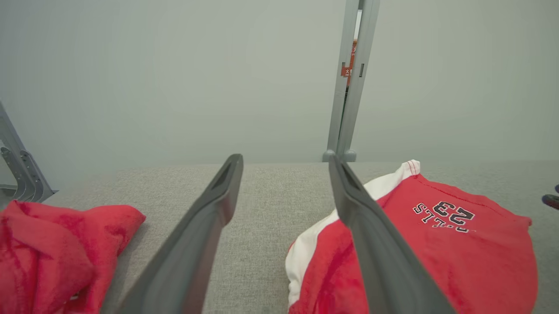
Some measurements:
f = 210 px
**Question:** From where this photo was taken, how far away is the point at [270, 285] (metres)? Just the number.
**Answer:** 0.179

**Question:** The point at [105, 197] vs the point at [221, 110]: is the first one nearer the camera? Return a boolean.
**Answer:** true

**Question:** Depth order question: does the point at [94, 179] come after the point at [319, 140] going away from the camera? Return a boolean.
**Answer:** false

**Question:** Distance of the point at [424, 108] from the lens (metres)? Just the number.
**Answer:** 0.614

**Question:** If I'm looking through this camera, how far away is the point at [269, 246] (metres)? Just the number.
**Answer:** 0.212

